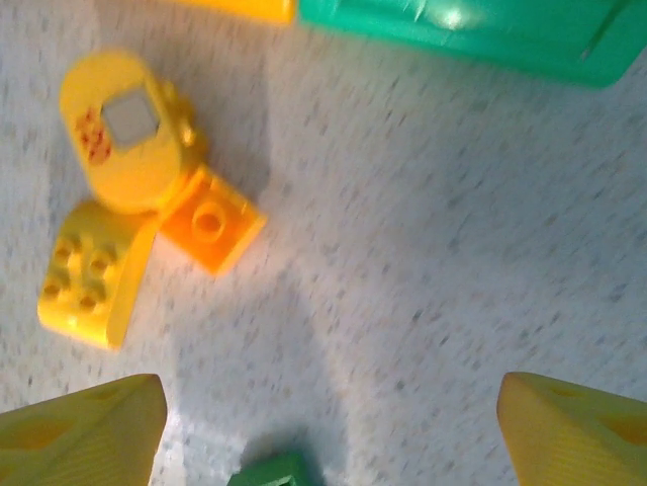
### What's the as-the-crow-flies distance from point (488, 104) to point (280, 101)? Use millimetres. Reply in plain English.
Estimated: 93 mm.

### Please tell me whether point (226, 379) or point (557, 470) is farther from the camera. Reply in plain English.
The farther one is point (226, 379).

### What's the depth to point (275, 178)? Use millimetres. Reply in plain English.
Approximately 179 mm.

